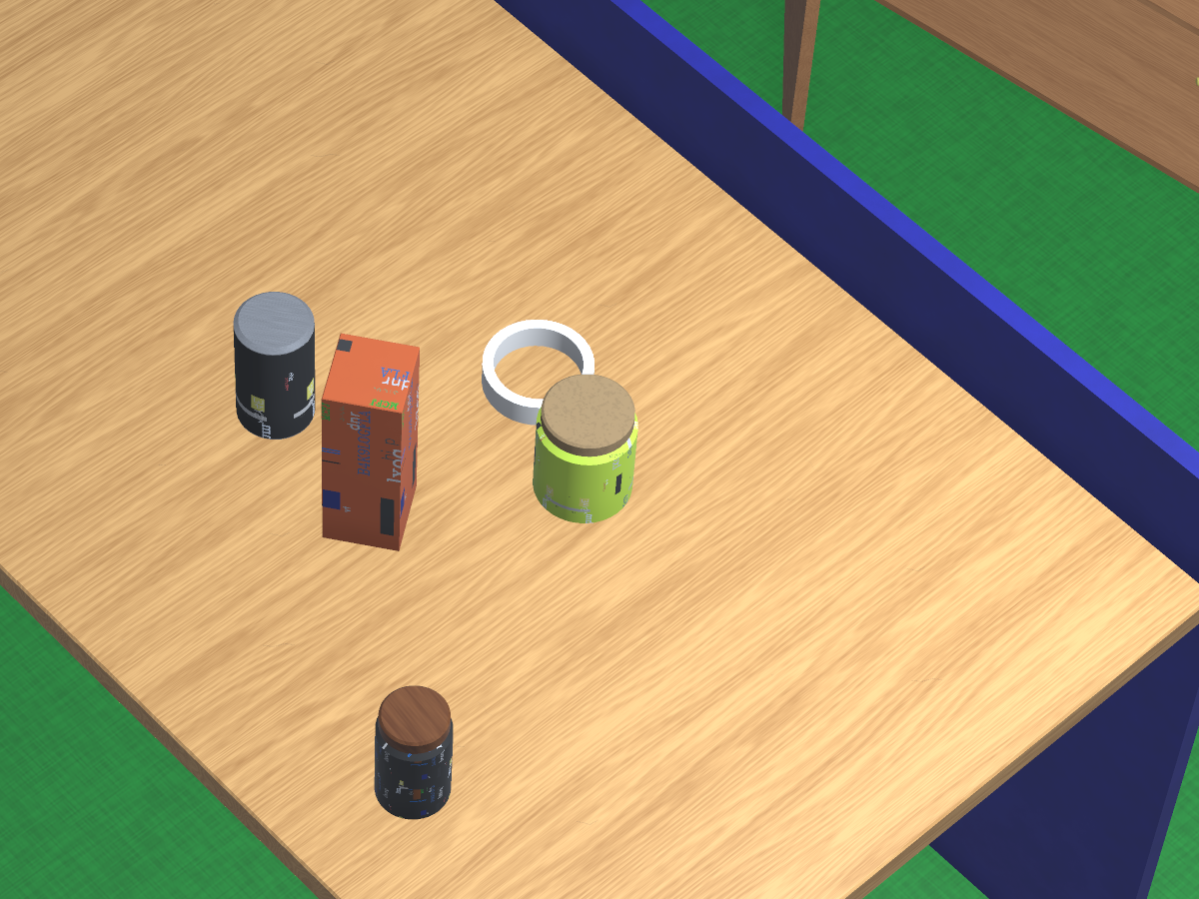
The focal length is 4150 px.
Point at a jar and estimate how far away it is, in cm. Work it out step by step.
Location: (585, 449)
Endpoints: (579, 523), (590, 374)
Size in the image = √((590 − 579)² + (523 − 374)²) = 149 px
True size ≈ 12.5 cm
Depth = focal length × true size / size in the image = 4150 × 12.5 / 149 = 348.2 cm
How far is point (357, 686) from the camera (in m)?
3.31
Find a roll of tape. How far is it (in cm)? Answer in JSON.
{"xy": [524, 339], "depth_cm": 352.2}
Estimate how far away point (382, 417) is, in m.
3.26
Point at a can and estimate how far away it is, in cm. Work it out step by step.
Location: (274, 365)
Endpoints: (234, 366), (313, 365)
Size in the image = √((313 − 234)² + (366 − 365)²) = 79 px
True size ≈ 6.4 cm
Depth = focal length × true size / size in the image = 4150 × 6.4 / 79 = 336.2 cm
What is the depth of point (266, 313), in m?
3.38
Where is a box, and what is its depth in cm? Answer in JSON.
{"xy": [370, 442], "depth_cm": 328.4}
